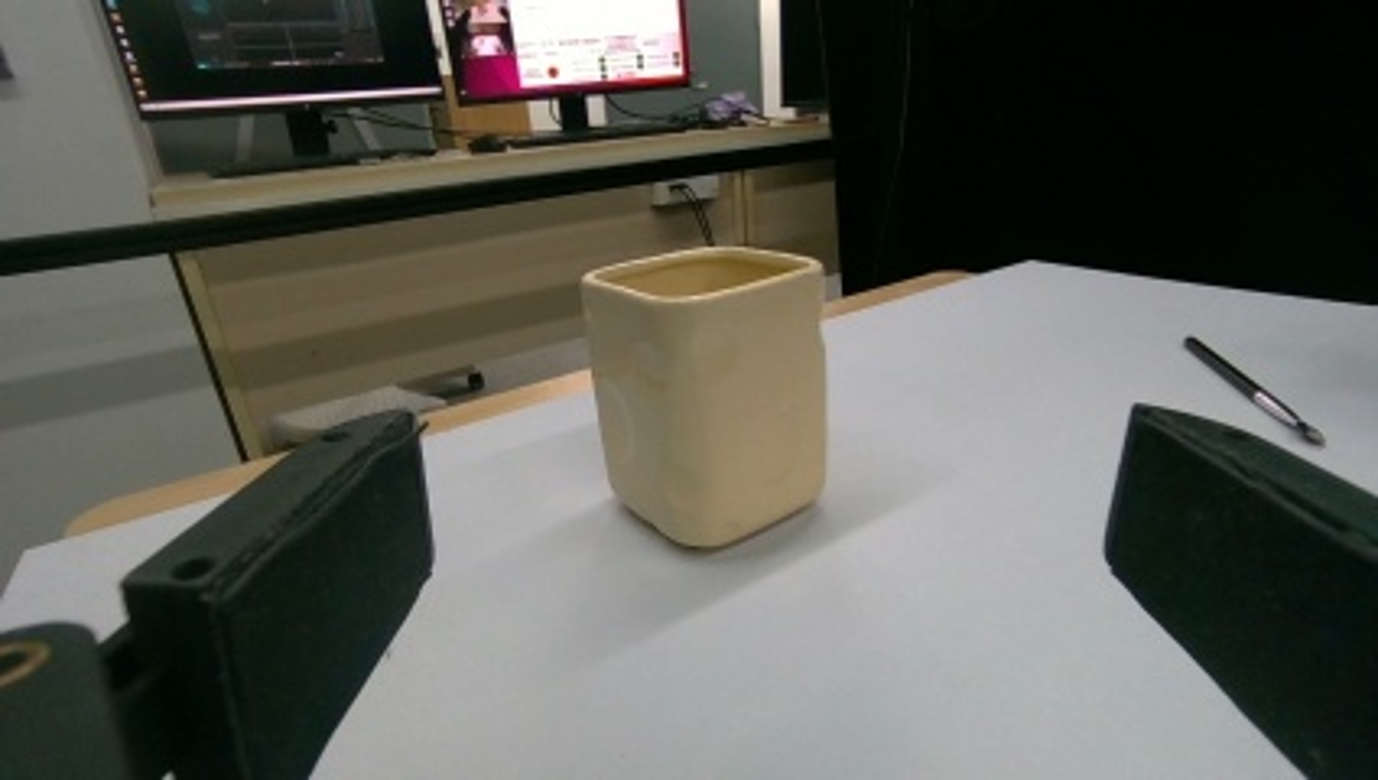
Question: distance camera the cup at pixel x=706, y=391
(in m) Digits only.
Answer: 0.257

Question: The cup at pixel x=706, y=391 width? (in m) Digits only.
Answer: 0.096

Question: The brush at pixel x=1252, y=391 — depth? (in m) Digits only.
Answer: 0.380

